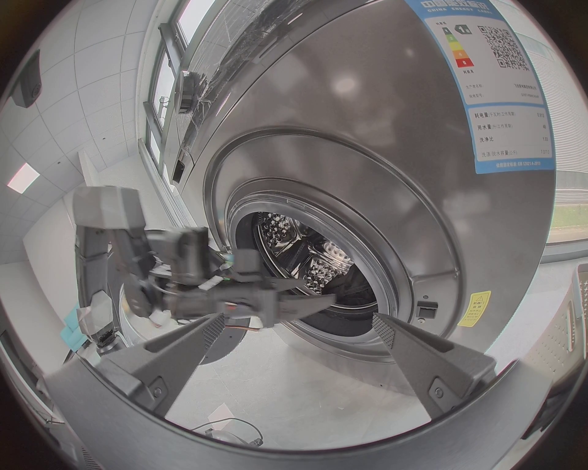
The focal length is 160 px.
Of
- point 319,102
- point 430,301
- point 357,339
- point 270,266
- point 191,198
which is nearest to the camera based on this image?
point 319,102

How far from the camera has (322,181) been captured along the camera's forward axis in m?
0.127

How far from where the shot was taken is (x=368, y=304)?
30.3 cm

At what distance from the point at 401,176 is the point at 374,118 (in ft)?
0.127

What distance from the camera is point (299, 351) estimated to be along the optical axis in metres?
0.560

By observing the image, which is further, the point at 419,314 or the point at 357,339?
the point at 357,339

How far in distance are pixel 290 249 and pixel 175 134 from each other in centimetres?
47.5

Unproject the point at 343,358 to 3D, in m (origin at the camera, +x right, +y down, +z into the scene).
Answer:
(0.120, 0.301, 0.319)

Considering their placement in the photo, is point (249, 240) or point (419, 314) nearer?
point (419, 314)

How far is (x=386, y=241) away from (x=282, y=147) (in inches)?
4.70

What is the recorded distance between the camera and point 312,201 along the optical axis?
5.78 inches

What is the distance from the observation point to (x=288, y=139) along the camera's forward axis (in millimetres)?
117

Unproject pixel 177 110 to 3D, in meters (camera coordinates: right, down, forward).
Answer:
(-0.154, -0.164, 0.146)

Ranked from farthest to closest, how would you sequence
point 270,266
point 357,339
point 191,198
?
point 270,266 → point 191,198 → point 357,339

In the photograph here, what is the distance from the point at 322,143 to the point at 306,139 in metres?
0.014

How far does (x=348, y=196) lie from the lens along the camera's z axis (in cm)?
12.1

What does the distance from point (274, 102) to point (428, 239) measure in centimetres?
15.4

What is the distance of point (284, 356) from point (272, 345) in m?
0.098

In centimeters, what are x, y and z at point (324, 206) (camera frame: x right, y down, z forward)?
(2.8, -2.6, 14.2)

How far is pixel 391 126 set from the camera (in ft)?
0.233

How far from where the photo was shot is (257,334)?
2.426 ft

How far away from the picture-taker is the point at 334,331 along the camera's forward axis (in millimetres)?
294

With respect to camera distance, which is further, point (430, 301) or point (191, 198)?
point (191, 198)
